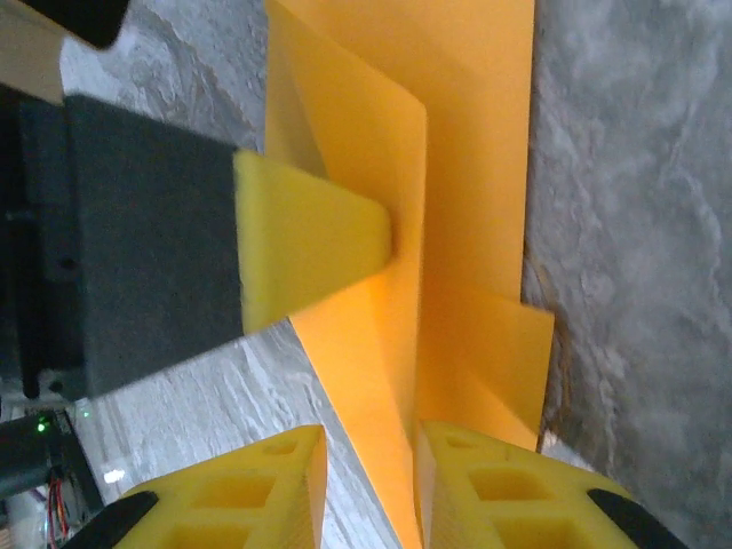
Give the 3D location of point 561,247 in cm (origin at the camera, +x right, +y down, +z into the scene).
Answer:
(4.1, -0.6, 9.5)

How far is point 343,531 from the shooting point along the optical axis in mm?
150

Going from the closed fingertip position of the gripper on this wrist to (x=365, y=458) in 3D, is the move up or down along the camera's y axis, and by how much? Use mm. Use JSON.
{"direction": "down", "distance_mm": 21}

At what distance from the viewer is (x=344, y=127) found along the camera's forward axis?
0.125 m

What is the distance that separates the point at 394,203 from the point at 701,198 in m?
0.063

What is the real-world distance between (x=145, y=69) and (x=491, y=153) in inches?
8.01

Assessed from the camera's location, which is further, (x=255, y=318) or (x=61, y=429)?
(x=61, y=429)

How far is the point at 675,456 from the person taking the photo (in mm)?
84

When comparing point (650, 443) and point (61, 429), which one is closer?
point (650, 443)

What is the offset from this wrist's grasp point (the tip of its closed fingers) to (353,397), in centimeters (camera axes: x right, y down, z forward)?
(-0.5, 0.3, 4.5)

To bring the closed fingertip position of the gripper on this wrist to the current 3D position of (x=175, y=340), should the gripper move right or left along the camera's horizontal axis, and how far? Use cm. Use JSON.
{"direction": "left", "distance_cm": 3.8}

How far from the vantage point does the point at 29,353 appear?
9.3cm

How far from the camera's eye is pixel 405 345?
0.117 m

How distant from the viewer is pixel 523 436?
0.102 meters

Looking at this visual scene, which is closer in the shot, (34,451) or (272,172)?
(272,172)

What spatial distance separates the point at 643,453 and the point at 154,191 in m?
0.107

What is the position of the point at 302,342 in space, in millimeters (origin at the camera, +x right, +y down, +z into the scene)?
(-23, 23, 155)

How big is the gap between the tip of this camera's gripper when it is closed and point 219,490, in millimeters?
34

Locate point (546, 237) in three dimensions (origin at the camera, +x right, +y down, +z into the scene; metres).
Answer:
(0.039, -0.008, 0.097)

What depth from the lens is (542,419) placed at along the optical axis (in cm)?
10.1

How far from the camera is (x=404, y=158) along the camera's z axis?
111 millimetres

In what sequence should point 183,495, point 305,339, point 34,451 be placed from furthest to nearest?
1. point 34,451
2. point 305,339
3. point 183,495

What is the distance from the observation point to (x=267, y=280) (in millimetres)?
84

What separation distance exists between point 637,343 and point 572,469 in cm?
3.2

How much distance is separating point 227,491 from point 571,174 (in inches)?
3.47

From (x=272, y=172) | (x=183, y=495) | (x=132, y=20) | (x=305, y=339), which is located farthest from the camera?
(x=132, y=20)
